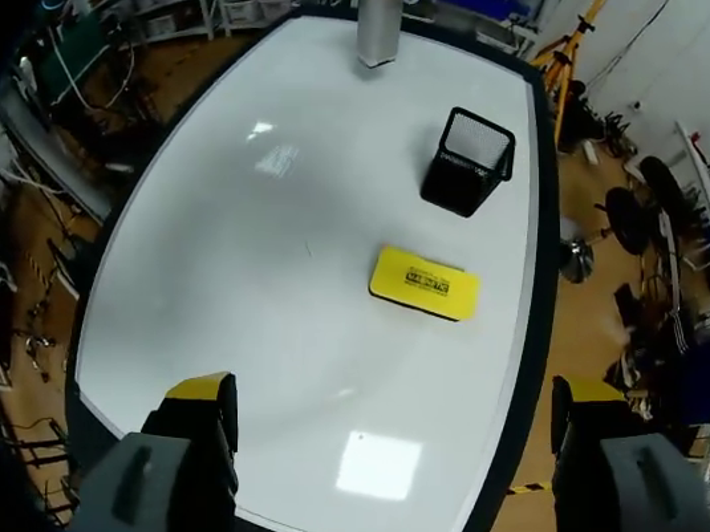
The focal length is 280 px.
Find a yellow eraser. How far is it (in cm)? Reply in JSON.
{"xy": [406, 279], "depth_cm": 27.8}
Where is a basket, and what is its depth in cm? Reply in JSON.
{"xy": [459, 189], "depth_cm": 29.9}
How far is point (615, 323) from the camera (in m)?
1.252
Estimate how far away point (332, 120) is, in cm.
36.1
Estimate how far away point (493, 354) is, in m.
0.295
